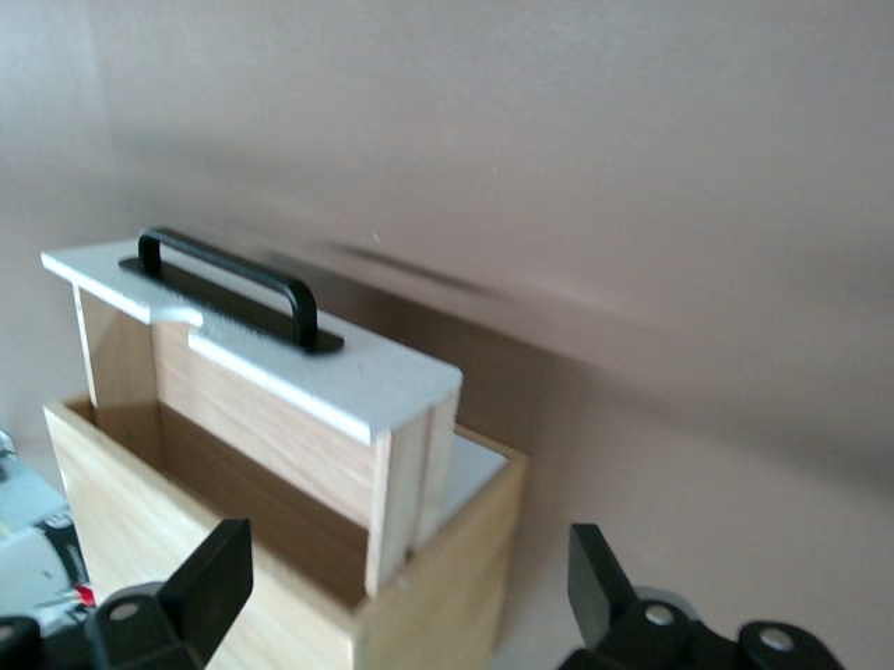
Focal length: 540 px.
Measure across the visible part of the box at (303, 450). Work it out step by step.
Real size ≈ 38.2 cm
Edge pixels: (56, 450), (510, 450)
Size in pixels = 510 - 56 = 454 px
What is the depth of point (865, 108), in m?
0.251
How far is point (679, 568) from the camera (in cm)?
38.5
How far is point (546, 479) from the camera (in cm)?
42.6
